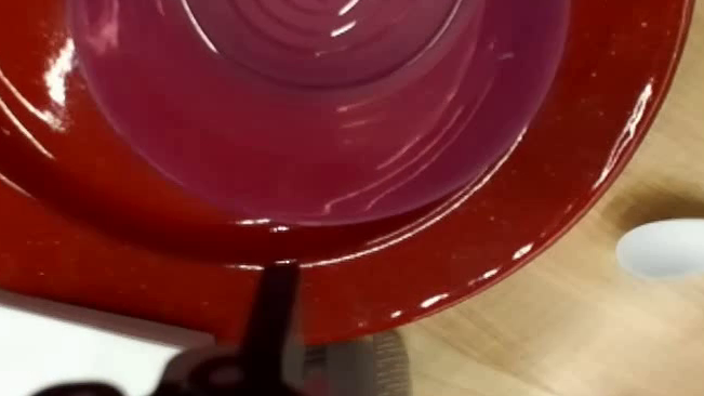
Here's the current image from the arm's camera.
Input: Is the white spoon at (x=687, y=248) in excess of 13 centimeters from the lens?
(1) No
(2) Yes
Output: 2
Input: distance from the bare table at (x=578, y=358) to the white spoon at (x=687, y=248)?
(1) 33.8 centimeters
(2) 8.1 centimeters
(3) 16.5 centimeters
Output: 2
Input: Which of the bare table at (x=578, y=358) and point (x=229, y=340) is at the front, depth-wise?
(1) point (x=229, y=340)
(2) the bare table at (x=578, y=358)
Output: 1
Input: Distance from camera: which is greater, the purple bowl at (x=318, y=23) or point (x=491, y=333)?
(1) the purple bowl at (x=318, y=23)
(2) point (x=491, y=333)
Output: 2
Input: In terms of distance from the camera, by what margin does point (x=671, y=318) exceed point (x=160, y=132)?
(1) 7.2 centimeters
(2) 1.7 centimeters
(3) 3.5 centimeters
Output: 1
